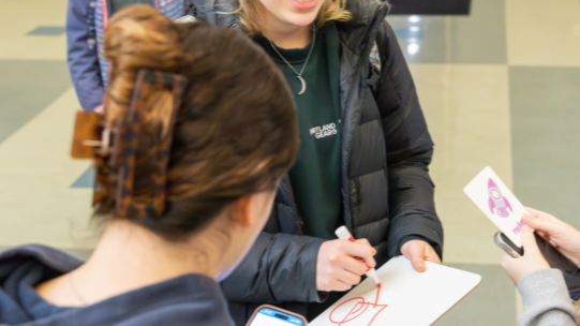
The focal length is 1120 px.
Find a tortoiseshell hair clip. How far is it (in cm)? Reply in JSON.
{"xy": [125, 146], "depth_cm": 86.2}
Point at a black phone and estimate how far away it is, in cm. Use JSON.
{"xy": [551, 258], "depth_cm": 124.4}
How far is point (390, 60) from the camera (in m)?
1.340
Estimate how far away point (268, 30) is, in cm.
128.2
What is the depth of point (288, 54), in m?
1.283
